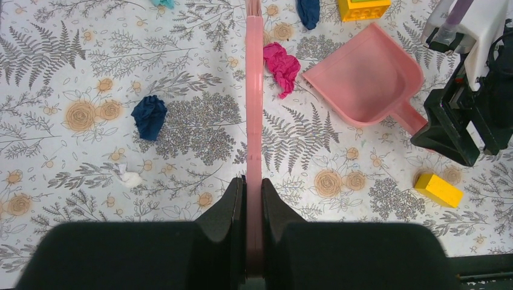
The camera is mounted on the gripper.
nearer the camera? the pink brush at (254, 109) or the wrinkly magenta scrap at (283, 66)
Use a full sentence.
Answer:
Between the wrinkly magenta scrap at (283, 66) and the pink brush at (254, 109), the nearer to the camera turns out to be the pink brush.
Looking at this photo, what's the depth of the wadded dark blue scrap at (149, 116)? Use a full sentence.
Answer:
The camera sees the wadded dark blue scrap at (149, 116) at a depth of 36.0cm.
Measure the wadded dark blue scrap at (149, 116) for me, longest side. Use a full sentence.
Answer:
Measured end to end, the wadded dark blue scrap at (149, 116) is approximately 6.0cm.
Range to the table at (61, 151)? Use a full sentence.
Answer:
The camera sees the table at (61, 151) at a depth of 35.9cm.
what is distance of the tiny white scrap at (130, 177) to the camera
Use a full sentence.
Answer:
The distance between the camera and the tiny white scrap at (130, 177) comes out to 34.8cm.
